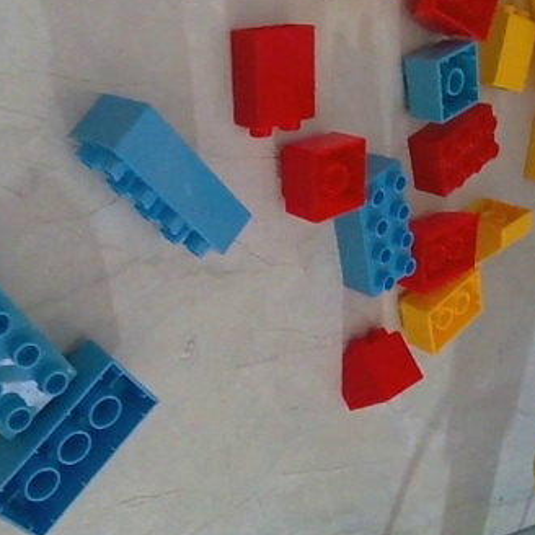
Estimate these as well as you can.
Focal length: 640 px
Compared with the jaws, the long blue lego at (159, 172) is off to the left.
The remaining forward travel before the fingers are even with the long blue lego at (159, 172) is 12.5 cm.
